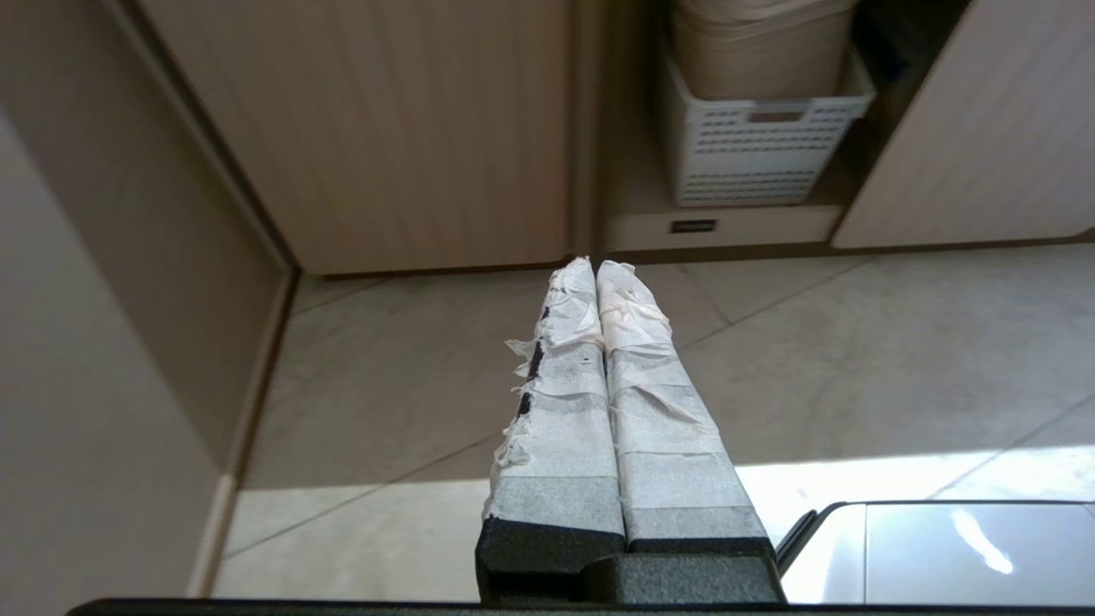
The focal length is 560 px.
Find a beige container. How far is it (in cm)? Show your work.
Location: (762, 48)
Endpoints: (676, 50), (845, 50)
Span in the image = 845 - 676 = 169 px
True span ≈ 22.6 cm
Depth = focal length · true span / span in the image = 560 · 22.6 / 169 = 74.9 cm
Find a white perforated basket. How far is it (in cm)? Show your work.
Location: (750, 148)
Endpoints: (662, 129), (850, 124)
Span in the image = √((850 - 662)² + (129 - 124)²) = 188 px
True span ≈ 26.4 cm
Depth = focal length · true span / span in the image = 560 · 26.4 / 188 = 78.6 cm
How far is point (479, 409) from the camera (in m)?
0.801
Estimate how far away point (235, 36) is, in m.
0.558
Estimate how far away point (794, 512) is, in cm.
71.3
